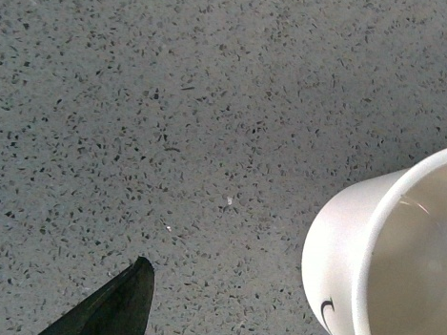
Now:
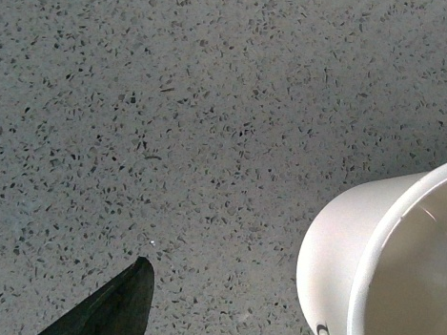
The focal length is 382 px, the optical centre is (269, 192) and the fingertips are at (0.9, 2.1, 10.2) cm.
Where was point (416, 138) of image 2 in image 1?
[415, 142]
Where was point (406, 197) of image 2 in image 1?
[402, 181]
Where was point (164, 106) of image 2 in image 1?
[184, 103]
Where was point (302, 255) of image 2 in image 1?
[307, 245]
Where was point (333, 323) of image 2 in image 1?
[338, 302]
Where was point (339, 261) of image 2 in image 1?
[342, 245]
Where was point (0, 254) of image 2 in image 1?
[27, 233]
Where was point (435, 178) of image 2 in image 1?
[428, 165]
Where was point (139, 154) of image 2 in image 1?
[160, 145]
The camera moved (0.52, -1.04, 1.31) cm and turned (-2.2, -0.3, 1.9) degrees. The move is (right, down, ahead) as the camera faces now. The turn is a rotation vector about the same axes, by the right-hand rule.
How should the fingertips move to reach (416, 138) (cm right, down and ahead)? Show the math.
Match in image 1: (415, 142)
Lens distortion: small
With the camera's turn undone = (415, 142) rotated by (2.2, 0.3, -1.9) degrees = (416, 122)
Shift in y = 122 - 138 = -16 px
Pixels from centre = 122 - 192 = -70 px
Depth = (focal length × move down - pixels from centre × move ahead) / shift = (382 × (-1.04) - (-70) × 1.31) / (-16) = (-397.28 - (-91.7)) / (-16) = -305.58 / (-16) = 19.1 cm
Right of the camera = (x - centre x) × depth / focal length = (416 - 269) × 19.1 / 382 = 7.4 cm
Down from the camera = (y - centre y) × depth / focal length = (138 - 192) × 19.1 / 382 = -2.7 cm
Offset = (right, down, depth) - fingertips = (7.4, -2.7, 19.1) - (0.9, 2.1, 10.2) = (6.5, -4.8, 8.9) cm
Is that point where the fingertips would close? no
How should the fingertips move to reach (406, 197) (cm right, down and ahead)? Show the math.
Match in image 1: (402, 181)
Lens distortion: small
With the camera's turn undone = (402, 181) rotated by (2.2, 0.3, -1.9) degrees = (404, 162)
Shift in y = 162 - 197 = -35 px
Pixels from centre = 162 - 192 = -30 px
Depth = (focal length × move down - pixels from centre × move ahead) / shift = (382 × (-1.04) - (-30) × 1.31) / (-35) = (-397.28 - (-39.3)) / (-35) = -357.98 / (-35) = 10.2 cm
Right of the camera = (x - centre x) × depth / focal length = (406 - 269) × 10.2 / 382 = 3.7 cm
Down from the camera = (y - centre y) × depth / focal length = (197 - 192) × 10.2 / 382 = 0.1 cm
Offset = (right, down, depth) - fingertips = (3.7, 0.1, 10.2) - (0.9, 2.1, 10.2) = (2.8, -2.0, 0.0) cm
Is that point where the fingertips would close? no
